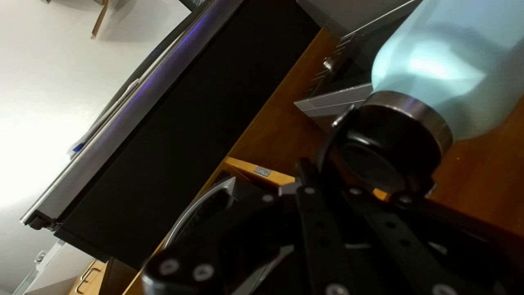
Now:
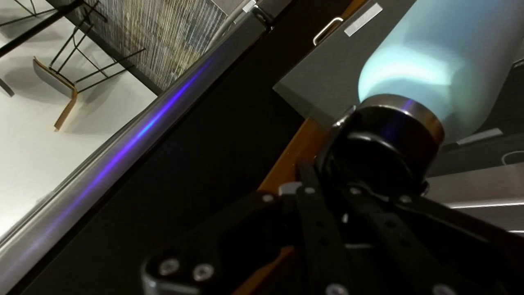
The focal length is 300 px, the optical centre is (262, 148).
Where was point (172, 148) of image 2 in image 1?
[217, 51]
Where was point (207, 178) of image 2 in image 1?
[243, 75]
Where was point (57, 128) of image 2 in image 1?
[94, 35]
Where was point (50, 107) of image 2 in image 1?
[83, 14]
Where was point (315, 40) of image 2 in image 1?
out of view
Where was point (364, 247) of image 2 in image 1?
on the gripper
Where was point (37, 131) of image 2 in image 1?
[76, 38]
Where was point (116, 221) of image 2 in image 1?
[183, 102]
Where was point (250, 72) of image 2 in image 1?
out of view
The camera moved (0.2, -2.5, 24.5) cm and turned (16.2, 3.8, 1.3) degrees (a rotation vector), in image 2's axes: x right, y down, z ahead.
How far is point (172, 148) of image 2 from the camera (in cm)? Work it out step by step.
Match in image 1: (217, 51)
Lens distortion: small
With the camera's turn undone = (217, 51) rotated by (-16.2, -3.8, -1.3) degrees = (198, 140)
Parallax in x = 198 - 172 = 26 px
Pixels from centre = 198 - 262 = -64 px
Depth = (focal length × move right - pixels from centre × move ahead) / parallax = (300 × 0.2 - (-64) × 24.5) / 26 = (60 - (-1568)) / 26 = 1628 / 26 = 62.6 cm
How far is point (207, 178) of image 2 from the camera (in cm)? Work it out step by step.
Match in image 1: (243, 75)
Lens distortion: small
With the camera's turn undone = (243, 75) rotated by (-16.2, -3.8, -1.3) degrees = (223, 162)
Parallax in x = 223 - 207 = 16 px
Pixels from centre = 223 - 262 = -39 px
Depth = (focal length × move right - pixels from centre × move ahead) / parallax = (300 × 0.2 - (-39) × 24.5) / 16 = (60 - (-955.5)) / 16 = 1015.5 / 16 = 63.5 cm
